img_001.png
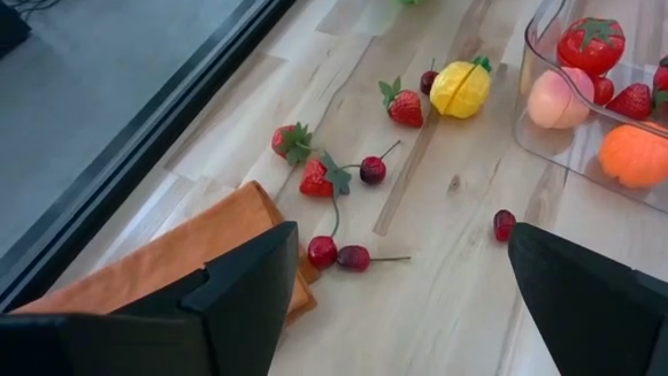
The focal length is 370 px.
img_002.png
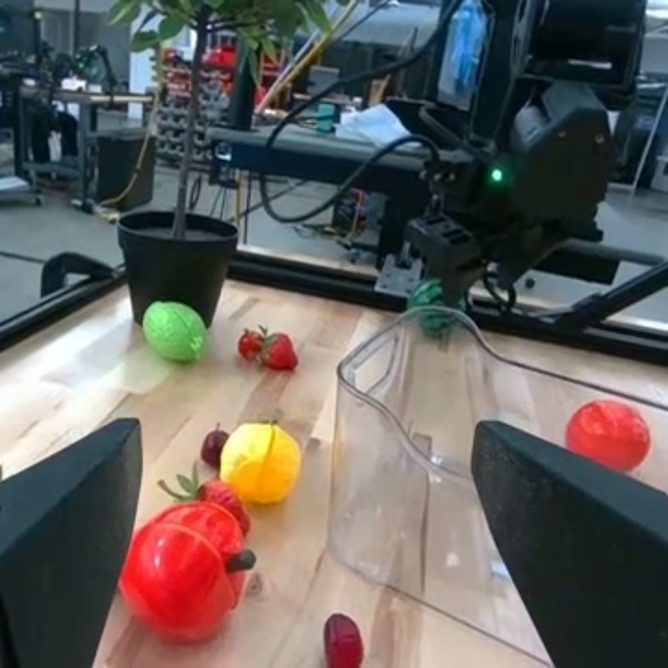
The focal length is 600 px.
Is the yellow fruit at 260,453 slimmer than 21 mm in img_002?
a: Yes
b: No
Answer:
b
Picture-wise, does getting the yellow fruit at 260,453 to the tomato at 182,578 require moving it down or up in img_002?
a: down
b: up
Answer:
a
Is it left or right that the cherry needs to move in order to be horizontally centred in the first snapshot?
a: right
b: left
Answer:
b
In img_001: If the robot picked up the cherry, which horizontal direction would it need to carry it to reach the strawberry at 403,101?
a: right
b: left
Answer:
b
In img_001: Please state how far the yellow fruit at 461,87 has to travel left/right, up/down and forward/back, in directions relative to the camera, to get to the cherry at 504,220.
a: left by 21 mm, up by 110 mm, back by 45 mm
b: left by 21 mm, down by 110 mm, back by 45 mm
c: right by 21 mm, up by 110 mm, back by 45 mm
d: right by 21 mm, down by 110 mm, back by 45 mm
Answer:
d
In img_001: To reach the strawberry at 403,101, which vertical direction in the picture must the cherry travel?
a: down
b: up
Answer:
b
